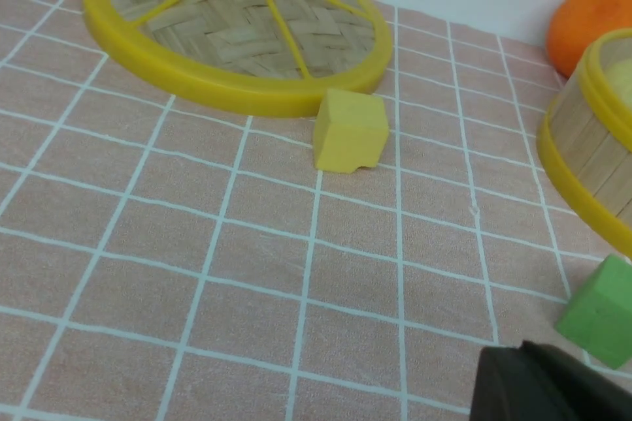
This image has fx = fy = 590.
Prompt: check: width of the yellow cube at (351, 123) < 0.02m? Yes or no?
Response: no

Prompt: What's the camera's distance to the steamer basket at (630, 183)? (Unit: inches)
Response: ~13.5in

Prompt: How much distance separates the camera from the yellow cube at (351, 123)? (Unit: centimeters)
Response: ~32.5cm

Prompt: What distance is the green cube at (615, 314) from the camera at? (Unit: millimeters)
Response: ~279mm

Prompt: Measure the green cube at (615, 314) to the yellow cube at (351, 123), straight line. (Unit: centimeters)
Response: ~16.2cm

